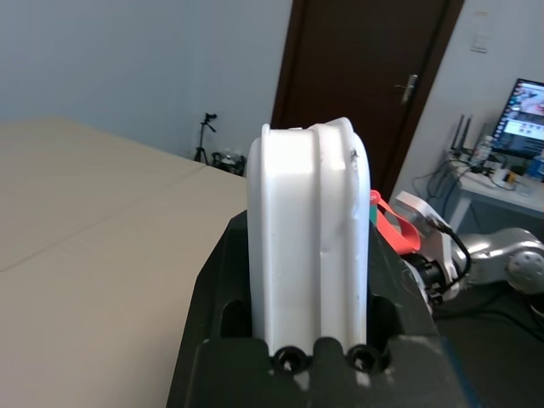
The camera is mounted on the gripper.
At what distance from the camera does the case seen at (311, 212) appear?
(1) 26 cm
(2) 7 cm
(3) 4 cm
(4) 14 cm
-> 2
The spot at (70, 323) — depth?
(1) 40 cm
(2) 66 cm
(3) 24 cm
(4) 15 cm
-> 1
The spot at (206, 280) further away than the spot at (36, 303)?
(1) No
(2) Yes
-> 1
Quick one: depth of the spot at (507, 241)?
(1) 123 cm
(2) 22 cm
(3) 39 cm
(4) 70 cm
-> 3
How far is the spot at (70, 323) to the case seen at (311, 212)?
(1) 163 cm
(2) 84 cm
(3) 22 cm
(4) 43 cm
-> 4
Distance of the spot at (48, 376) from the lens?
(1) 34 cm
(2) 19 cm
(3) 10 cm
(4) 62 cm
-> 1
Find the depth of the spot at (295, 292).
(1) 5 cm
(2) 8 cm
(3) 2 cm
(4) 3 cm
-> 2
